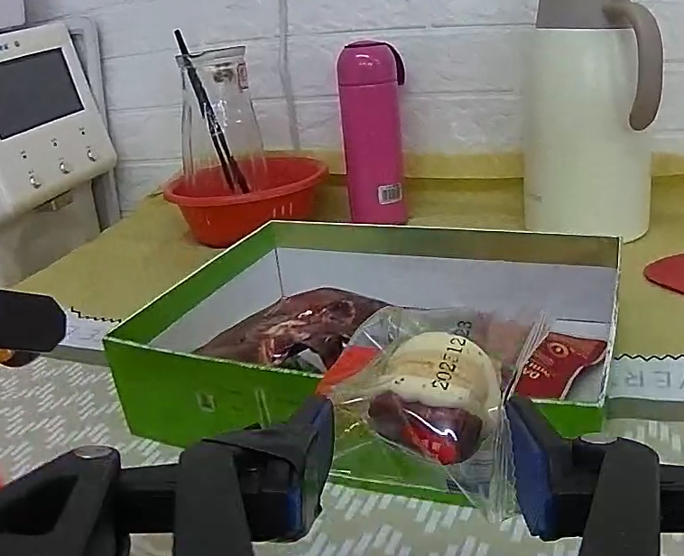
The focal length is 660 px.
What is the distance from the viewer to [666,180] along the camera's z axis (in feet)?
2.128

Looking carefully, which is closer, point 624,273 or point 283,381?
point 283,381

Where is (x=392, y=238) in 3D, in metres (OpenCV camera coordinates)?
(0.038, -0.029, 0.500)

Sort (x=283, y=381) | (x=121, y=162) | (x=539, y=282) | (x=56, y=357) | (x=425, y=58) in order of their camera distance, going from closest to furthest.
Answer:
(x=283, y=381)
(x=539, y=282)
(x=56, y=357)
(x=425, y=58)
(x=121, y=162)

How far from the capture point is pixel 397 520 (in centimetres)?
31.0

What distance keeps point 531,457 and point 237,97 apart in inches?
25.49

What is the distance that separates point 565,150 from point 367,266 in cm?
22.7

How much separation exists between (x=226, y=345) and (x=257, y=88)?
0.506 meters

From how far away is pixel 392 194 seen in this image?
70.8 cm

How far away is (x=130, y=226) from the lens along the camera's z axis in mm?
812

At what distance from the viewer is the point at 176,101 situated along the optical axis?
854 mm

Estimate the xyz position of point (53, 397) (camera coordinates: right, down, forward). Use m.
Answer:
(-0.210, 0.087, 0.451)

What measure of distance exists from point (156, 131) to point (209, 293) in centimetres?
48.6

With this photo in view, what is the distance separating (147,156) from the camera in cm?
90.2

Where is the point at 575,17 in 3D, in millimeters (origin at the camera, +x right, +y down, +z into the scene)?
(207, -235, 549)

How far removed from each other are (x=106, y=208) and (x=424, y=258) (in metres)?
0.613

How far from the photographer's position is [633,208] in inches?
23.55

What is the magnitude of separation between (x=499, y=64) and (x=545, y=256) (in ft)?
1.058

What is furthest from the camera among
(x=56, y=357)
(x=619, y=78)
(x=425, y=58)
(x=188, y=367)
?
(x=425, y=58)

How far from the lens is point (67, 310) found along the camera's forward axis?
59.2cm

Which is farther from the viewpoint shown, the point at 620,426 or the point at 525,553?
the point at 620,426

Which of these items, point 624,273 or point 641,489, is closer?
point 641,489

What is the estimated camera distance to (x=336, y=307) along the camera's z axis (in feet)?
1.278
